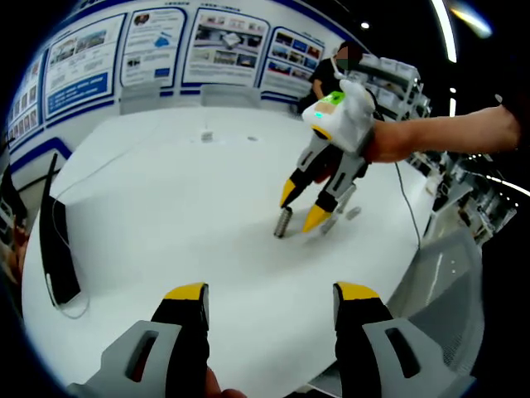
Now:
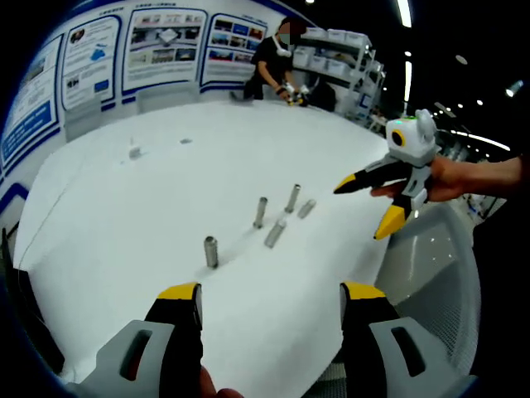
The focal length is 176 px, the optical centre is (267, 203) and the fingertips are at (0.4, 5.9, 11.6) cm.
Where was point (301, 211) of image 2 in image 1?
[348, 215]
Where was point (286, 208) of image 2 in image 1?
[337, 210]
